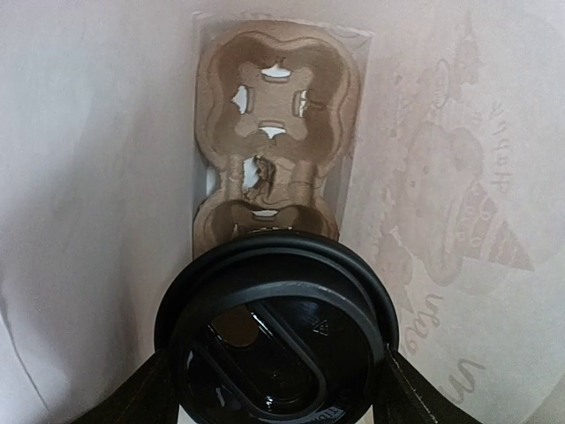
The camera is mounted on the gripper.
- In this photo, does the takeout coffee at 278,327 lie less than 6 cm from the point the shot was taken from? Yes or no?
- no
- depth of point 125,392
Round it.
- about 6 cm
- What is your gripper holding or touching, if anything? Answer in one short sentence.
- It appears to be holding a cup with a black lid.
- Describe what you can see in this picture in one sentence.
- A cup with a black plastic lid is seen from above over a brown moulded cardboard cup carrier, inside what looks like a pale paper bag with faint printing on one side.
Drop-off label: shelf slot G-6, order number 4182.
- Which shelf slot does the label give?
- Slot G-6
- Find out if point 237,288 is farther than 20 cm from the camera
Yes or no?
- no
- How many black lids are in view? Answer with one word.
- One
